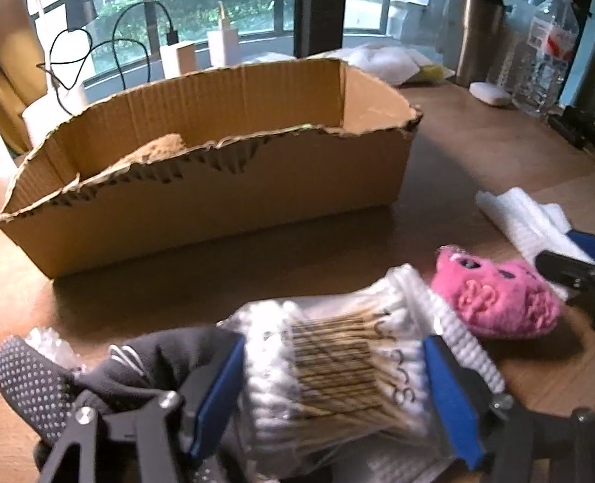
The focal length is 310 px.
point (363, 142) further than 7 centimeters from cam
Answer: yes
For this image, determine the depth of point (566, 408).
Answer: 10.0 centimeters
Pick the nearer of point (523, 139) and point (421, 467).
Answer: point (421, 467)
